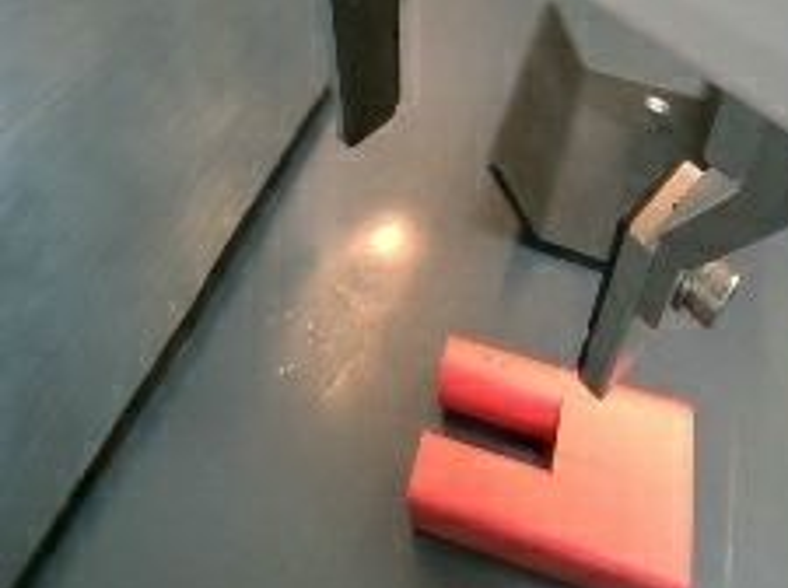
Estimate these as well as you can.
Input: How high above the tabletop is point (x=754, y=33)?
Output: 17.9 cm
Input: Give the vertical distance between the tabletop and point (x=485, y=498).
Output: 2.4 cm
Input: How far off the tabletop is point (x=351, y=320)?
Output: 0.0 cm
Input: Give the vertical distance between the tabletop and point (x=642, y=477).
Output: 2.4 cm
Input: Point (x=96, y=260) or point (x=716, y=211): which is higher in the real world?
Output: point (x=716, y=211)
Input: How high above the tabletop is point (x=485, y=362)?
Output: 2.4 cm
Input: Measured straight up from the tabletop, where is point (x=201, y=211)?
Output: 2.2 cm
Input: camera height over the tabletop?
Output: 21.0 cm
